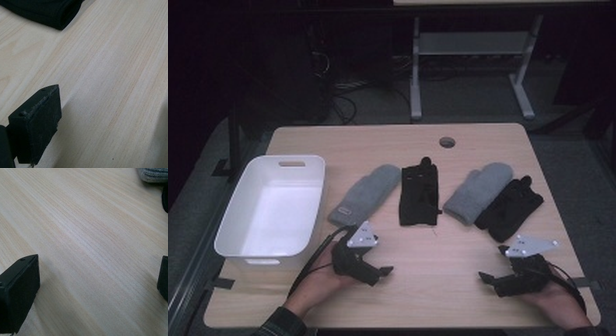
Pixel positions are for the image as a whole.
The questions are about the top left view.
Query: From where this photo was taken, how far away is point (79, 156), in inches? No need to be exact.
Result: About 4 in
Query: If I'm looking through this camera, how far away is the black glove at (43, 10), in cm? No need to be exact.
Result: About 14 cm
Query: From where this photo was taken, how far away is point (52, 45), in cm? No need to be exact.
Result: About 14 cm
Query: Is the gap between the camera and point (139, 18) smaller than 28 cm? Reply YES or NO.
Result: YES
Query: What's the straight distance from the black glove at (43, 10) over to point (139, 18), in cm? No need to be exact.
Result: About 9 cm
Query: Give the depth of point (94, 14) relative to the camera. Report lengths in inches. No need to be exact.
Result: About 6 in
